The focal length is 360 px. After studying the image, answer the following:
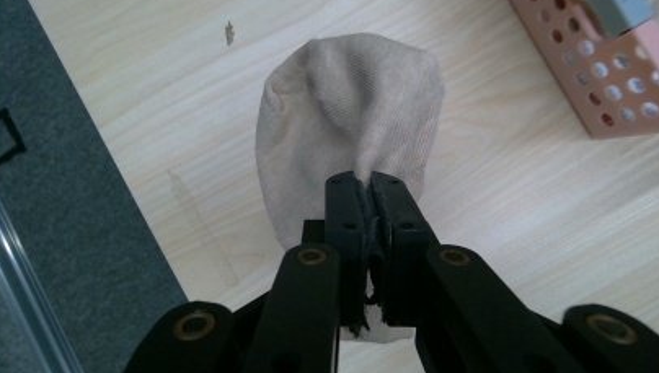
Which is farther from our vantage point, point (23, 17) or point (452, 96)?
point (23, 17)

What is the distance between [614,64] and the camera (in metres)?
0.189

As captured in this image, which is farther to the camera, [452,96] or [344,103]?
[452,96]

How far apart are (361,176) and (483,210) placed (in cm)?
15.3

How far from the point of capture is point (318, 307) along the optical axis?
0.194 feet

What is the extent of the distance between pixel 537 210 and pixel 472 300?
0.213m

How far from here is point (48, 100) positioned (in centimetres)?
87.6

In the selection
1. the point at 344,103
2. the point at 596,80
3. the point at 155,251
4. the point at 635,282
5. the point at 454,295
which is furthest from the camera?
the point at 155,251

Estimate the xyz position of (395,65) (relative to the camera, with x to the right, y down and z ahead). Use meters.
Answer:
(0.022, -0.040, 0.115)

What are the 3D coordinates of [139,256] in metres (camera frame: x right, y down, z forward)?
(-0.472, 0.174, 0.878)

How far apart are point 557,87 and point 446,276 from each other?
0.761ft

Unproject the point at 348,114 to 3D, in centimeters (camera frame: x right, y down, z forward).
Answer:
(0.7, -2.6, 12.8)

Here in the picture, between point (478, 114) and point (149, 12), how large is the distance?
0.237 meters

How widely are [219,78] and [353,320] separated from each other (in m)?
0.206

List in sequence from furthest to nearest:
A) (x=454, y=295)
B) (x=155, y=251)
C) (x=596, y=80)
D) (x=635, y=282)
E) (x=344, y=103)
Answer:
(x=155, y=251)
(x=635, y=282)
(x=596, y=80)
(x=344, y=103)
(x=454, y=295)

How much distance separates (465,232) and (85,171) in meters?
0.948

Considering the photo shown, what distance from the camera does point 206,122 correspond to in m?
0.241

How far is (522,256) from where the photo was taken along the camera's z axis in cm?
23.9

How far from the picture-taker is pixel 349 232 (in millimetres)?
80

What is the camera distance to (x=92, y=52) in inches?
9.53

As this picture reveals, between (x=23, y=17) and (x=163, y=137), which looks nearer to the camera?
(x=163, y=137)

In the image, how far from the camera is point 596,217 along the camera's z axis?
0.782 ft

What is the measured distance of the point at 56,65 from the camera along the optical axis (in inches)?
34.47
